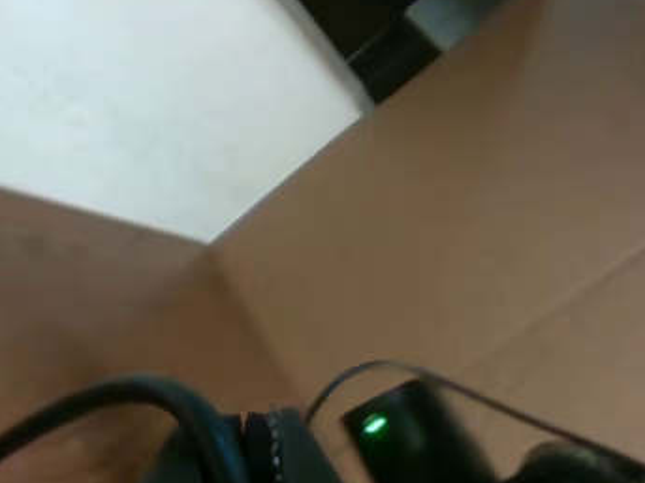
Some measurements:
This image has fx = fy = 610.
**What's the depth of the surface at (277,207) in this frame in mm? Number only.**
1057

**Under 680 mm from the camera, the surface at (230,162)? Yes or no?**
no

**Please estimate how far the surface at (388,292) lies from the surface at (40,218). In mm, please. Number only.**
532

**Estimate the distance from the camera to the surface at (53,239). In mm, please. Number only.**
675

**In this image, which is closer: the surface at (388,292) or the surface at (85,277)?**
surface at (85,277)

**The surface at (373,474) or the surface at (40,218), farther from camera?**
surface at (40,218)

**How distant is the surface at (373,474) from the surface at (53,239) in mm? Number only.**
474

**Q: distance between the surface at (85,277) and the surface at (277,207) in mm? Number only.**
432

